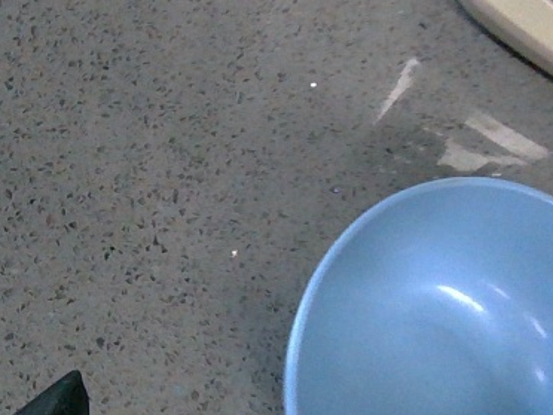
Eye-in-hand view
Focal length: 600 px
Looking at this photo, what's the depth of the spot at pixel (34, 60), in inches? 9.5 inches.
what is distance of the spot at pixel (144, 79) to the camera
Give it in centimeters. 25.5 centimeters.
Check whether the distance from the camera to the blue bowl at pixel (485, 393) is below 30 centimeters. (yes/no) Yes.
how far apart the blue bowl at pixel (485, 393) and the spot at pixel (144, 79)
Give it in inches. 7.4 inches.
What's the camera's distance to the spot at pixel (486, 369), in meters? 0.229 meters.
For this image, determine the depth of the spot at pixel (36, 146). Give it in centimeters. 22.9 centimeters.
